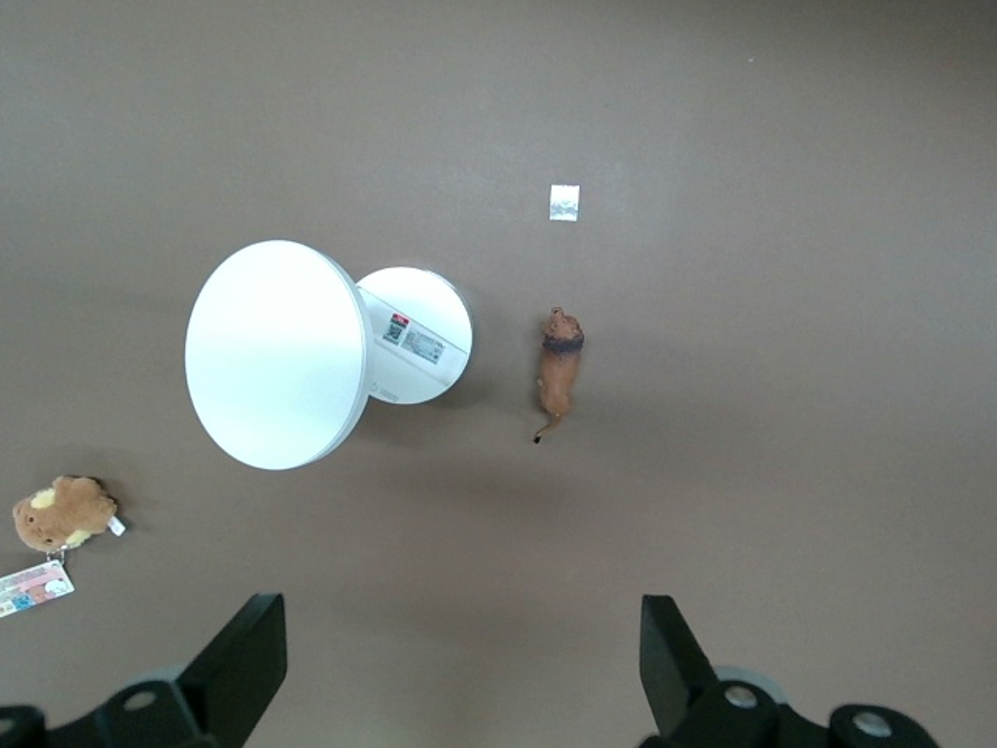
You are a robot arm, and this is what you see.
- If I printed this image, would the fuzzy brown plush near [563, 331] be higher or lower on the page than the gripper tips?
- The fuzzy brown plush near [563, 331] is higher in the image.
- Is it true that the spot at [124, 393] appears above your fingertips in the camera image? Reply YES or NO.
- YES.
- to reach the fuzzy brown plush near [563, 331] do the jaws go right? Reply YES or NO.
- YES
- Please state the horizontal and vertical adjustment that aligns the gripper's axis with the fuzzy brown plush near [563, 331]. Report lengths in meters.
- Move 0.057 m right and 0.074 m up.
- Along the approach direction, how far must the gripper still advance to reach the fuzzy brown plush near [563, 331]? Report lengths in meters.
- 0.320 m ahead.
